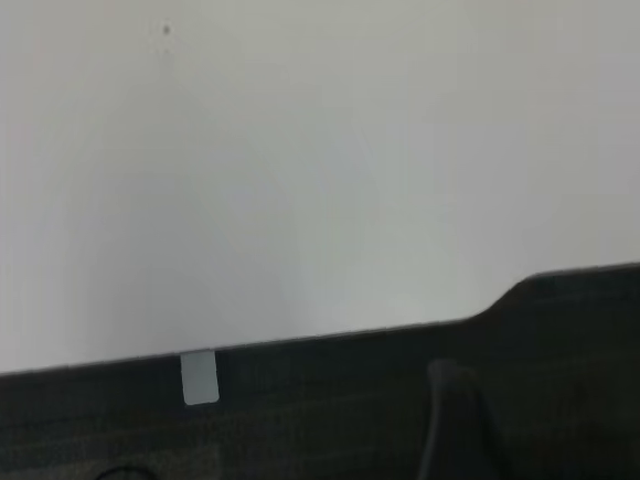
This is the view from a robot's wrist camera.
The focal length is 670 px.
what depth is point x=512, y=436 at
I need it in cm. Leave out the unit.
123.5
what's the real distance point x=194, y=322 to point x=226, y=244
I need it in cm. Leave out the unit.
5.8
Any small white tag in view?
Yes
